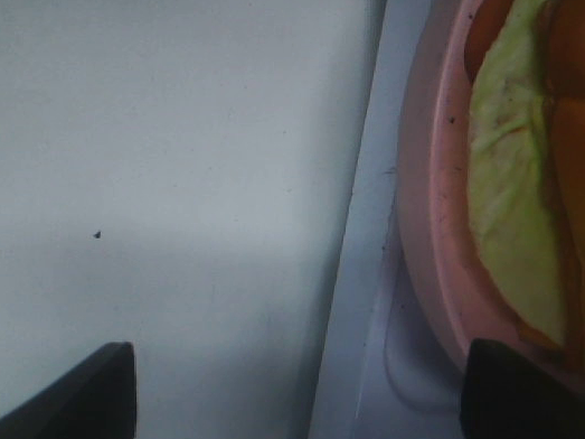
Q: Which direction, left or right, aligns the end effector with the sandwich?
A: Right.
Q: how far is the sandwich in front of gripper along the direction its pointing
I need it in mm.
A: Around 82 millimeters to go.
